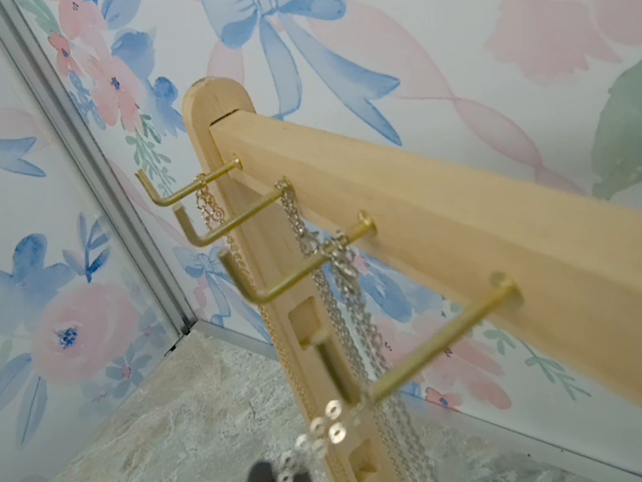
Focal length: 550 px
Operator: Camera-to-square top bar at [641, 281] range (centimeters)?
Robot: 7.2 centimeters
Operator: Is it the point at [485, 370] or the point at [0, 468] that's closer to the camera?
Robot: the point at [485, 370]
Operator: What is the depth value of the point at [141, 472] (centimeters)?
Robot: 60.7 centimeters
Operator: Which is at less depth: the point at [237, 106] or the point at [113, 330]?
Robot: the point at [237, 106]
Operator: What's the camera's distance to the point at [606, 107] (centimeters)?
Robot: 29.1 centimeters
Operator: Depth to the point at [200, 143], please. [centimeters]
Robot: 20.6 centimeters
